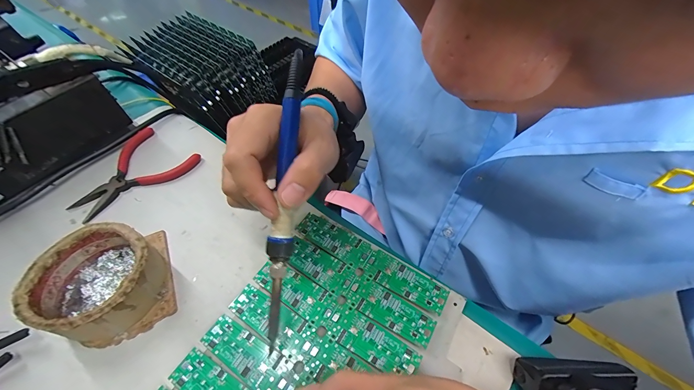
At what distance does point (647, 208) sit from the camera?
0.202m

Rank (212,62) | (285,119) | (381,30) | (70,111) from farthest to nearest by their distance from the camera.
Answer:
1. (212,62)
2. (70,111)
3. (381,30)
4. (285,119)

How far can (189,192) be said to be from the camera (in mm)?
323

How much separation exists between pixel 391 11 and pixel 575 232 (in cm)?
25.3

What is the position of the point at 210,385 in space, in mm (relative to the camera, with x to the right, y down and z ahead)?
(-97, 136, 211)

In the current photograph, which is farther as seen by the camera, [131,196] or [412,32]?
[131,196]

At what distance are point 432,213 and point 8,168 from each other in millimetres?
438

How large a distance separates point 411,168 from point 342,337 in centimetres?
20.2

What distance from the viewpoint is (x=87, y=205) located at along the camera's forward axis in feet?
0.995

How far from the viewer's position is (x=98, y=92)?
0.324 meters

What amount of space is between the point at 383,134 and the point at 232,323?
0.242m

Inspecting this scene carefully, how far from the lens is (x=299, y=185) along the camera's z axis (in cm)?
19.7

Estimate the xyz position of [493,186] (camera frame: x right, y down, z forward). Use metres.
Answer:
(0.143, -0.008, 0.289)

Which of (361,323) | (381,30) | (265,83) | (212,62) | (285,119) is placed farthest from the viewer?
(265,83)

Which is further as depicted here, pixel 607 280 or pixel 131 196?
pixel 131 196

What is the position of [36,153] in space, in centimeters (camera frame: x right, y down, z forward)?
(-31.4, -4.2, 30.0)

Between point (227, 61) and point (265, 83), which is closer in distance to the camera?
point (227, 61)

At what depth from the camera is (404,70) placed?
0.286 m

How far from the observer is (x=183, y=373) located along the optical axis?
215mm

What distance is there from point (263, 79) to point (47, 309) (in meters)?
0.559

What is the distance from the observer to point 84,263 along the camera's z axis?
0.262 meters

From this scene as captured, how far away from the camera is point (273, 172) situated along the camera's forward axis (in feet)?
0.681

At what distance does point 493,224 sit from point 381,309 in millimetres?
162
